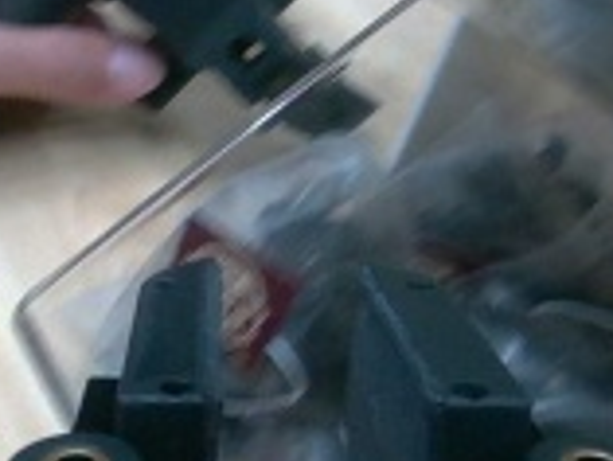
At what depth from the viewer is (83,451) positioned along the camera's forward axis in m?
0.071

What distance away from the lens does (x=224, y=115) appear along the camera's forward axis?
31.7 centimetres

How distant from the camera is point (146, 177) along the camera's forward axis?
11.26 inches

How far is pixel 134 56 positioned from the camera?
0.263 meters

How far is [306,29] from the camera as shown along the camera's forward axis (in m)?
0.364

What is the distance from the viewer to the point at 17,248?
0.254 m

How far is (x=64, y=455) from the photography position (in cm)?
7.1

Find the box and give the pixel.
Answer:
(236, 181)

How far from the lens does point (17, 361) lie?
0.729 feet
